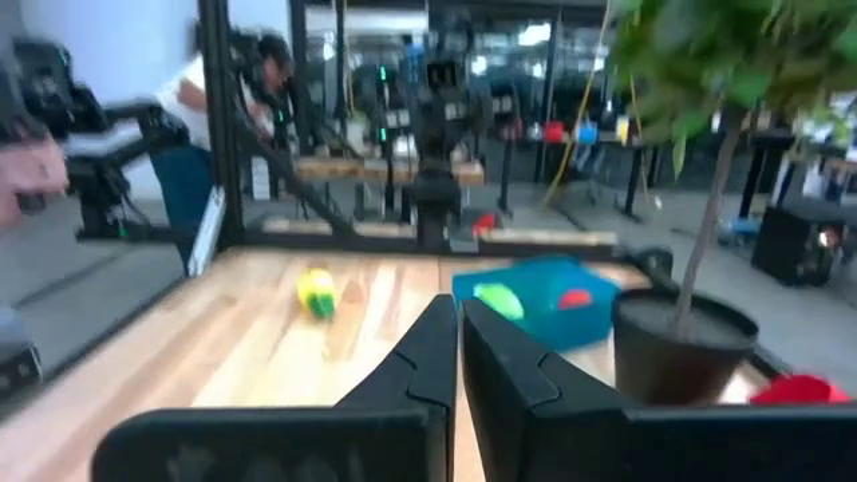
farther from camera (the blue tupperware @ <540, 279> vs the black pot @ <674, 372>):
The blue tupperware.
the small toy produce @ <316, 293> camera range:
551mm.
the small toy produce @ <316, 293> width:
48mm.
